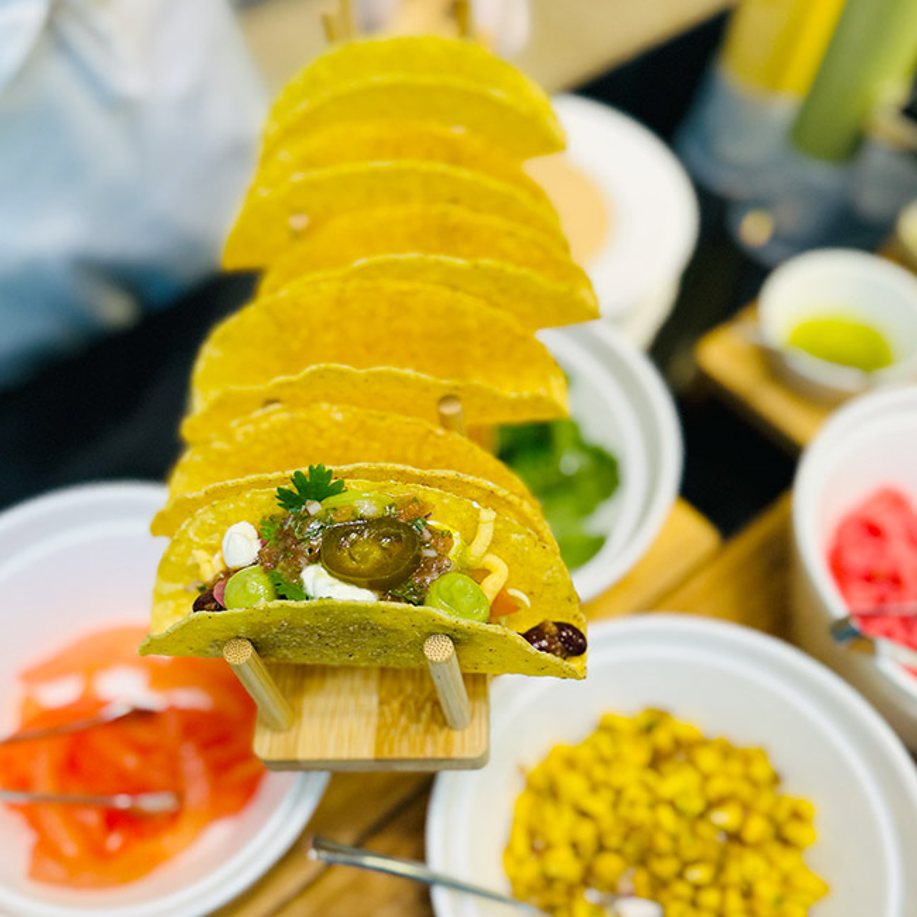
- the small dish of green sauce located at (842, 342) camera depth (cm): 62
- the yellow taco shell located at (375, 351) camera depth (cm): 39
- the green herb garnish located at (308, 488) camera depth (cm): 32
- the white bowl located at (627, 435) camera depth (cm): 54
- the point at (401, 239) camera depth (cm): 41
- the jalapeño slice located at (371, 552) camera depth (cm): 32
